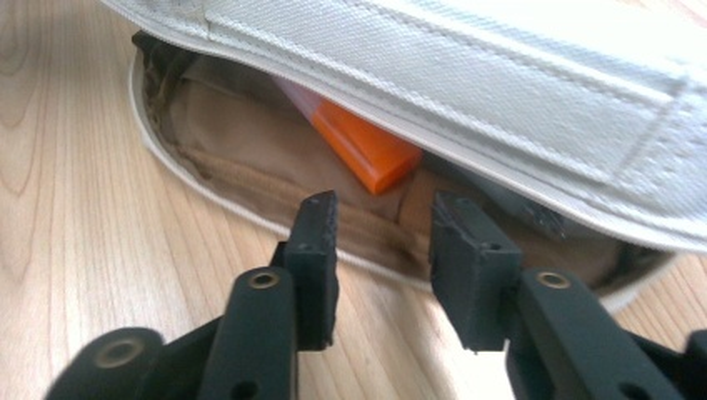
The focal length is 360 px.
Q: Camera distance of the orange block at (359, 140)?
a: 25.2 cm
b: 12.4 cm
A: b
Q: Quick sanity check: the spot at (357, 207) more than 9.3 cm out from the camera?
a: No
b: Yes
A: b
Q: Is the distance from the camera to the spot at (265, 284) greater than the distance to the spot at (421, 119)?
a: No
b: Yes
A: a
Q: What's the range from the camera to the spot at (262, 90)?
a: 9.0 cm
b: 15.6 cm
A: b
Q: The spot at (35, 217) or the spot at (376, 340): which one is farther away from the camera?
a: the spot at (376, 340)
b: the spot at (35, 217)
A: b
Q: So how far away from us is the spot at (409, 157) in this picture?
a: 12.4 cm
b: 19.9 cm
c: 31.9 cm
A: a
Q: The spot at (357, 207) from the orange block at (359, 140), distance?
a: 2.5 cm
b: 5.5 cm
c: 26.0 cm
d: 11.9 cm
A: a
